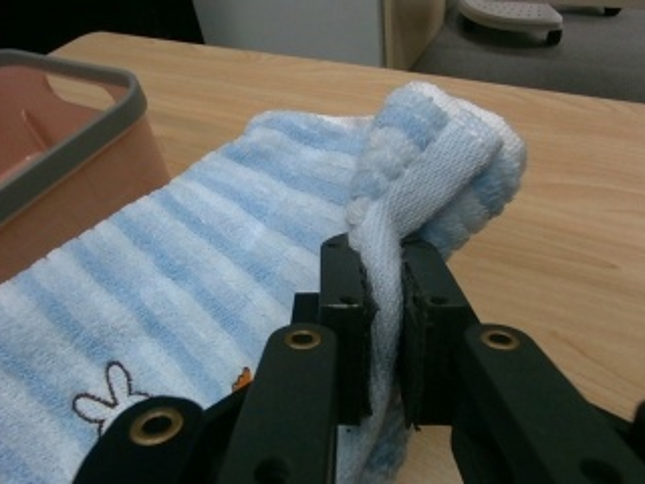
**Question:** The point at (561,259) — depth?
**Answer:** 9.8 inches.

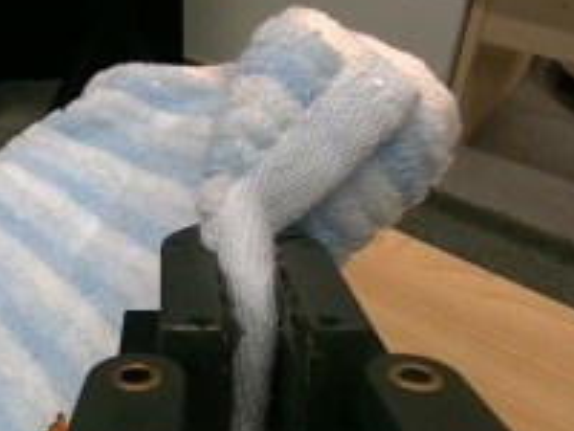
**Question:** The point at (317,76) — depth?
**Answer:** 4.4 inches.

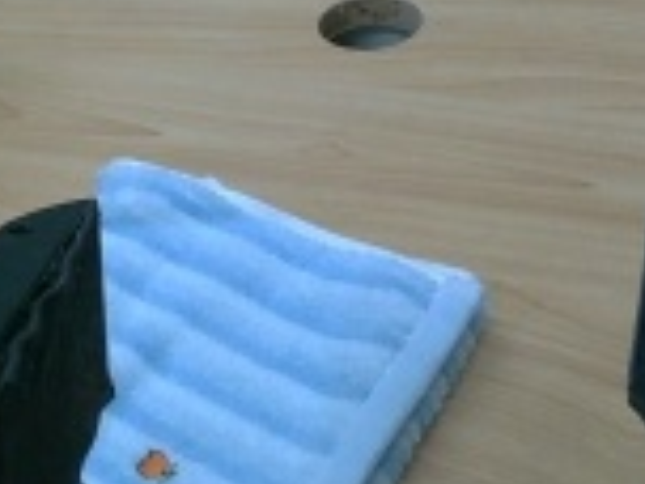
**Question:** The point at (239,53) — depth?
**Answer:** 16.8 inches.

